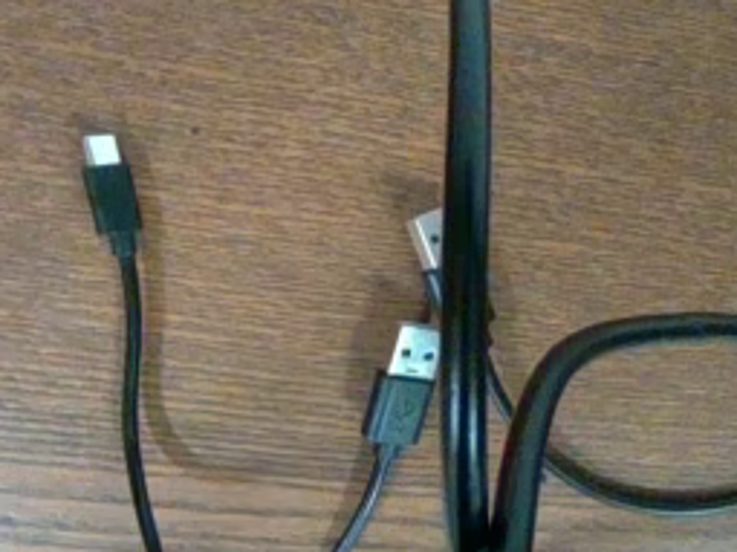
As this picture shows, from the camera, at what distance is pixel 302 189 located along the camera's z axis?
227mm

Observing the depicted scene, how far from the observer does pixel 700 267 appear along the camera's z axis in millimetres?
221

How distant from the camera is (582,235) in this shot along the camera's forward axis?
0.223 meters

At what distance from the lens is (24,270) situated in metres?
0.232

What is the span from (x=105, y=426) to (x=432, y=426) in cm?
7.8

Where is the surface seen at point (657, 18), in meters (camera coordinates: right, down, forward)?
(0.069, -0.061, 0.219)

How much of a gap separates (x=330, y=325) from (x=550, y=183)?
6.3 cm

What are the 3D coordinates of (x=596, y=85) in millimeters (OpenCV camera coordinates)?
(55, -46, 221)

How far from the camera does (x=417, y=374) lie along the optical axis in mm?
220

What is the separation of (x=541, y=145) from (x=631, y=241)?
0.032 metres

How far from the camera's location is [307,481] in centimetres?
23.1

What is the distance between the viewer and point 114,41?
22.8 cm

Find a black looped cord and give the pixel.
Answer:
(478, 137)

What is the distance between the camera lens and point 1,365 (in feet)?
0.767

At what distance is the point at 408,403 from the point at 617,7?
0.348 feet
